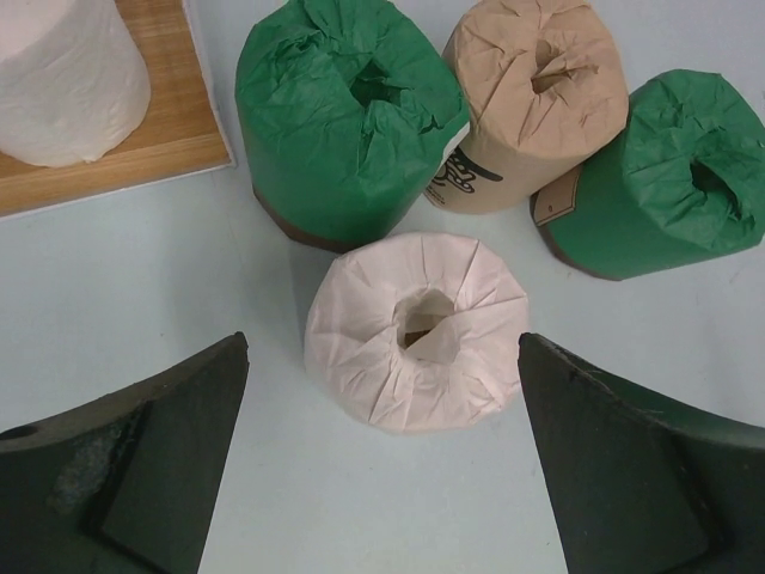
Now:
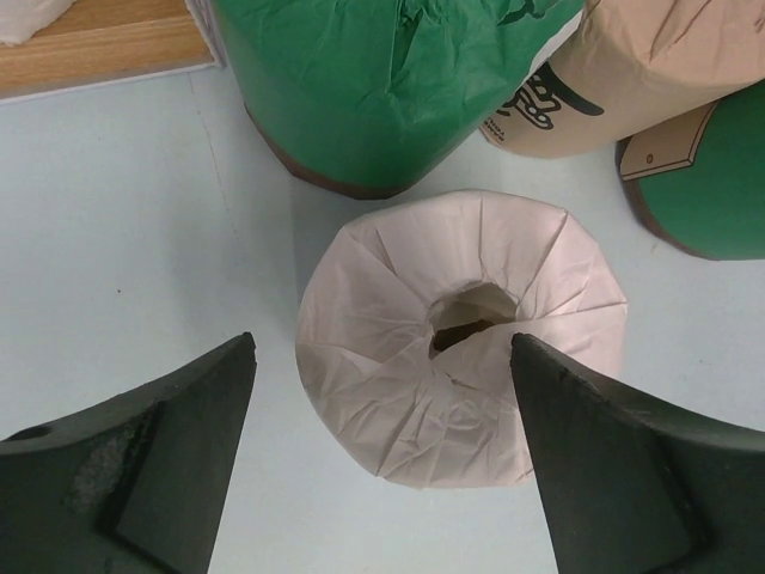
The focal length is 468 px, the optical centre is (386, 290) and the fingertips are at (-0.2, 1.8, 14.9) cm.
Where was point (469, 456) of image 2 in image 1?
[431, 406]
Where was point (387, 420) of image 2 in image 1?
[373, 382]
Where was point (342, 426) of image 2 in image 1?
[343, 388]
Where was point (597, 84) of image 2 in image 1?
[493, 161]
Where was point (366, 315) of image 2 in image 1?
[353, 313]
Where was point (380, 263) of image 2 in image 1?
[360, 281]
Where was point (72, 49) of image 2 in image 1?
[131, 162]
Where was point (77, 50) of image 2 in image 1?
[134, 162]
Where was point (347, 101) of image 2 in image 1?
[331, 183]
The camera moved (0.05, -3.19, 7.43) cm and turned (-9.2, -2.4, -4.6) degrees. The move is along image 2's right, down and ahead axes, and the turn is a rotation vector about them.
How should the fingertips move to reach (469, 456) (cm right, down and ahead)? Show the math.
Same point in image 1: (431, 406)
Lens distortion: small
Corrected for the turn = (431, 406) rotated by (9.2, 2.4, 4.6) degrees = (443, 333)
Parallax in y = 333 - 456 = -123 px
Pixels from centre = 333 - 290 = 43 px
Depth = (focal length * move down - pixels from centre * move ahead) / parallax = (468 * (-3.19) - 43 * 7.43) / (-123) = (-1492.92 - 319.49) / (-123) = -1812.41 / (-123) = 14.7 cm
Right of the camera = (x - centre x) * depth / focal length = (469 - 386) * 14.7 / 468 = 2.6 cm
Down from the camera = (y - centre y) * depth / focal length = (456 - 290) * 14.7 / 468 = 5.2 cm
From the fingertips = (right, down, depth) - fingertips = (2.6, 5.2, 14.7) - (-0.2, 1.8, 14.9) = (2.8, 3.4, -0.2) cm
Between the fingers? no
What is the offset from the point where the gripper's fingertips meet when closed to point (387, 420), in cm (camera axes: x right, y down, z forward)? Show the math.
Same point in image 1: (373, 382)
Lens distortion: small
Corrected for the turn = (373, 382) rotated by (9.2, 2.4, 4.6) degrees = (388, 305)
Parallax in y = 305 - 420 = -115 px
Pixels from centre = 305 - 290 = 15 px
Depth = (focal length * move down - pixels from centre * move ahead) / parallax = (468 * (-3.19) - 15 * 7.43) / (-115) = (-1492.92 - 111.45) / (-115) = -1604.37 / (-115) = 14.0 cm
Right of the camera = (x - centre x) * depth / focal length = (387 - 386) * 14.0 / 468 = 0.0 cm
Down from the camera = (y - centre y) * depth / focal length = (420 - 290) * 14.0 / 468 = 3.9 cm
From the fingertips = (right, down, depth) - fingertips = (0.0, 3.9, 14.0) - (-0.2, 1.8, 14.9) = (0.2, 2.1, -0.9) cm
Between the fingers? yes
